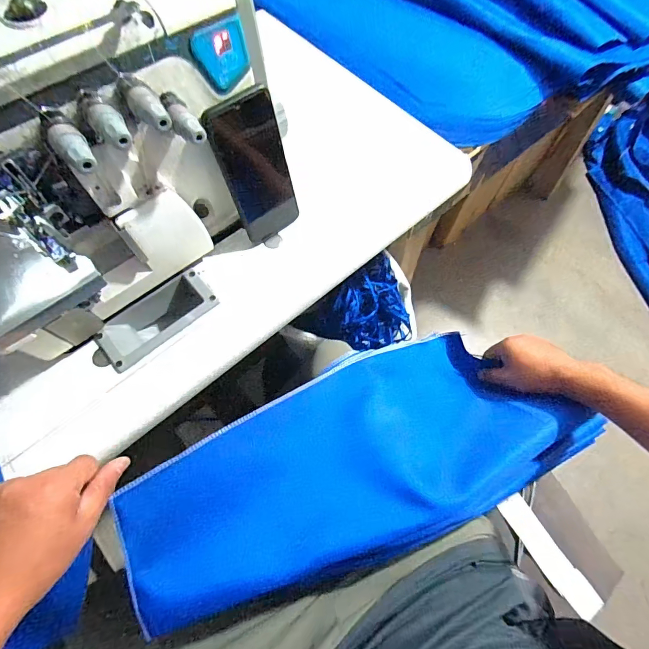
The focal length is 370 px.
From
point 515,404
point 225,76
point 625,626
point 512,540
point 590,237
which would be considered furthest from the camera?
point 590,237

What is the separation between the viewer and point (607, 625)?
91.0 centimetres

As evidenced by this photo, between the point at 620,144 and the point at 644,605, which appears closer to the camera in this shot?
the point at 644,605

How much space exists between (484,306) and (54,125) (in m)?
1.227

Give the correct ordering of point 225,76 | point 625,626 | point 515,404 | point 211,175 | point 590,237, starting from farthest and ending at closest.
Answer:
1. point 590,237
2. point 625,626
3. point 515,404
4. point 211,175
5. point 225,76

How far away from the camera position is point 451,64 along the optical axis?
60.2cm

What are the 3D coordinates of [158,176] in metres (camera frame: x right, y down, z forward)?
(-0.164, -0.146, 0.362)

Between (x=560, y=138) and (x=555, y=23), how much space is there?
27.26 inches

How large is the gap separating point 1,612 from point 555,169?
5.204 ft

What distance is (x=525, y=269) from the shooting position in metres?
1.268

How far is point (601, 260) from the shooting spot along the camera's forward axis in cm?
129.2

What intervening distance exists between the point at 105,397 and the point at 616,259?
158.7 centimetres

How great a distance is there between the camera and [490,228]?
127.4 centimetres

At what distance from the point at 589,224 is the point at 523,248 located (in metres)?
0.297

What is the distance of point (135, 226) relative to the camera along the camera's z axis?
13.97 inches

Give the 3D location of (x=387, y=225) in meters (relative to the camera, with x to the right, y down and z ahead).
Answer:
(0.094, -0.146, 0.547)

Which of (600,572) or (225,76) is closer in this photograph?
(225,76)

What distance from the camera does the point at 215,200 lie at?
1.431ft

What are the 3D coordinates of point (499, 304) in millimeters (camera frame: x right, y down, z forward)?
(592, -67, 1243)

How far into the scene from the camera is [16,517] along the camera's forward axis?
0.283 meters

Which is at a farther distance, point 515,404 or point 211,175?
point 515,404

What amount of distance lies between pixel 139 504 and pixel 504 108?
2.470 ft

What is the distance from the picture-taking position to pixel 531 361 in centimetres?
48.8
